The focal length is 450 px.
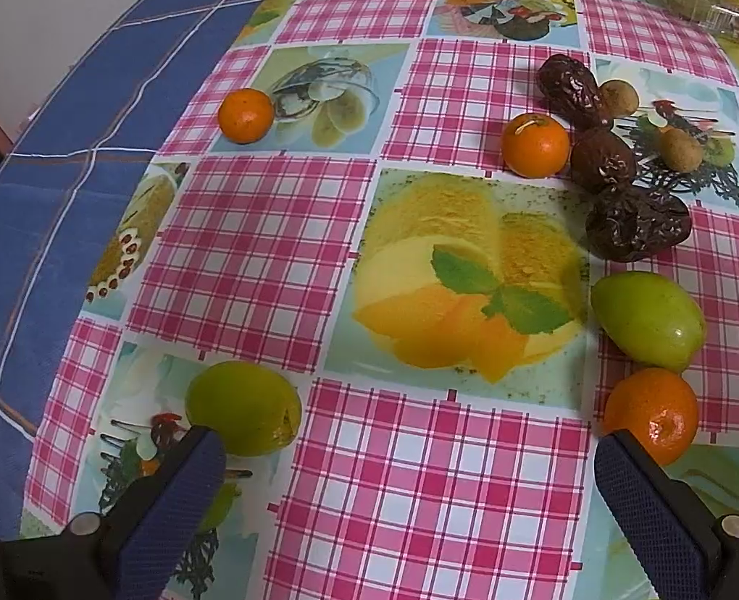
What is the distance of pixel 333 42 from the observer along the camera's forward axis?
0.997 feet

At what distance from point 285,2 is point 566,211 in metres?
0.329

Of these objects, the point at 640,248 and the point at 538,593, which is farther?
the point at 640,248

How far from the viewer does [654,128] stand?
0.725 ft

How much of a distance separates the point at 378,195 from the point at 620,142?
132 mm

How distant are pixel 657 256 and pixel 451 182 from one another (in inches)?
4.53

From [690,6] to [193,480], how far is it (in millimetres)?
459

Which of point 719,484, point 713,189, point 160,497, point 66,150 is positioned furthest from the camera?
point 66,150

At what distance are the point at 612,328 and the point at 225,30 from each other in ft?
1.353

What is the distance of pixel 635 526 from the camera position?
0.076m

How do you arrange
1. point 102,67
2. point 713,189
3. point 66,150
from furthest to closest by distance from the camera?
point 102,67 > point 66,150 > point 713,189

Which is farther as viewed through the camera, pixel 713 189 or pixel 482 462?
pixel 713 189

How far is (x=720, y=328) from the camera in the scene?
16.7cm

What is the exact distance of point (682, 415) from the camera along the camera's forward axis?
131mm

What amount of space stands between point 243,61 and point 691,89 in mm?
346

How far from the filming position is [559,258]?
19.9 cm

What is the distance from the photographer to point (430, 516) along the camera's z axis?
0.162 m

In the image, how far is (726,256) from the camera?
179 mm

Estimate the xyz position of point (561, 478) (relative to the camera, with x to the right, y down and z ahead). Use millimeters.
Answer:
(77, 73, 158)

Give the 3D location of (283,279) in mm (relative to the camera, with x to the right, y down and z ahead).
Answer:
(-43, -11, 222)

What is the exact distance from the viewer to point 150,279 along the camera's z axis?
0.789 feet

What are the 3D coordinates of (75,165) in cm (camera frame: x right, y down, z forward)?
(-26.0, -11.6, 31.5)
